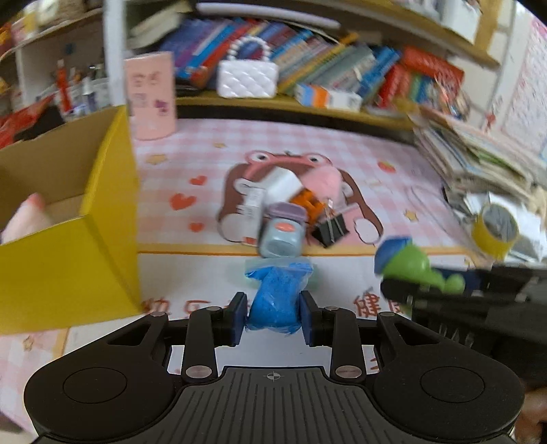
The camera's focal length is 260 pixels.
With the camera at the origin and axes x right, y down, z forward, what are the coordinates of the pink plush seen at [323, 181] in centimeters?
(5.3, -5.8, 26.8)
